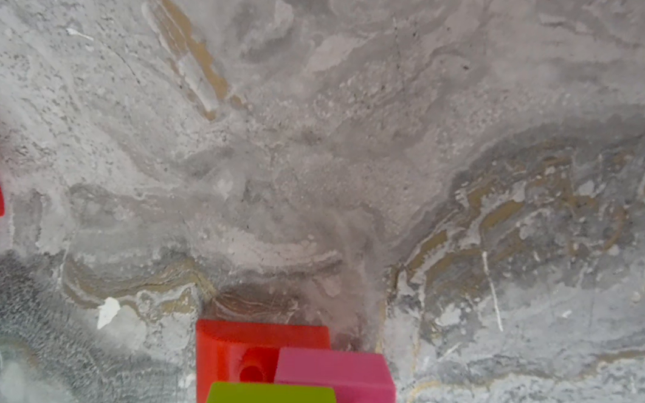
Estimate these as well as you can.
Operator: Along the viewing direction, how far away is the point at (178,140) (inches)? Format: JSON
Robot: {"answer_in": 5.5}
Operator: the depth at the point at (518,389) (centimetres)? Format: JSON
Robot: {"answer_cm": 14.6}
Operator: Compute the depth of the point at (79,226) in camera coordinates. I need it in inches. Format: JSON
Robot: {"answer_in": 5.5}
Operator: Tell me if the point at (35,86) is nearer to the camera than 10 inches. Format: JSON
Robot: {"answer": true}
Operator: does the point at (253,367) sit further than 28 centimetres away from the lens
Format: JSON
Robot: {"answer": false}
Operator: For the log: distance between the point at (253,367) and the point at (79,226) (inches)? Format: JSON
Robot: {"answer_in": 3.2}
